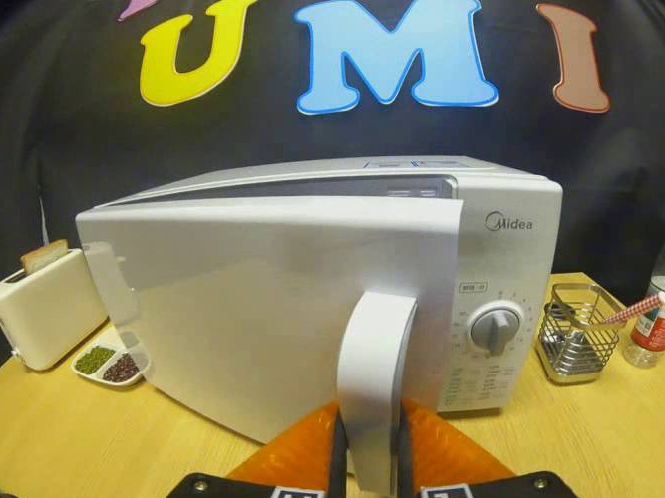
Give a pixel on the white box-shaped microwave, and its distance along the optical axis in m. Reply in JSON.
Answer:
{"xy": [501, 203], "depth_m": 0.171}

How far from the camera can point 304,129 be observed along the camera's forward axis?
545mm

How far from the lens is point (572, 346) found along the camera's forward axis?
0.861 feet

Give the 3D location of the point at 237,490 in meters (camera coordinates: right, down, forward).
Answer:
(-0.029, 0.073, 0.062)

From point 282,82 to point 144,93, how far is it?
1.111 ft

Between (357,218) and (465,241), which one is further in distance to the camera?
(465,241)

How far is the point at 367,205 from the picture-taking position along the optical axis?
11.5 centimetres

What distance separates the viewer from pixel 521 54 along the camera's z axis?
0.40m

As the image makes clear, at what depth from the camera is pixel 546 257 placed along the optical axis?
0.18m

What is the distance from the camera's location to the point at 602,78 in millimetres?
366

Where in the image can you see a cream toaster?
(44,308)

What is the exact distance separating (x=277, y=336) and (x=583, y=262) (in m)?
0.60

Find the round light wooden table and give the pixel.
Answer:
(74, 463)

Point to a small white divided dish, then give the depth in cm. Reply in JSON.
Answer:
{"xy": [105, 358], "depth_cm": 37.9}

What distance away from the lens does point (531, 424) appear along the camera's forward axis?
0.727ft

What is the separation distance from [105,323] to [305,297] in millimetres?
582

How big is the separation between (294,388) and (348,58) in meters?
0.57

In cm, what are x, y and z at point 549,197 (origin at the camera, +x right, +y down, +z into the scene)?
(12.8, -3.9, 16.3)

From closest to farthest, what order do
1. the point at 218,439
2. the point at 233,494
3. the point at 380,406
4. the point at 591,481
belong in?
the point at 233,494 → the point at 380,406 → the point at 591,481 → the point at 218,439

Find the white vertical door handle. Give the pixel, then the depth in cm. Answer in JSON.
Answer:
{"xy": [375, 373], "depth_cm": 10.0}

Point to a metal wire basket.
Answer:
(572,343)

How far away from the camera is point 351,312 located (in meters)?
0.12

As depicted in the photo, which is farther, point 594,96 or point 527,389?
point 594,96
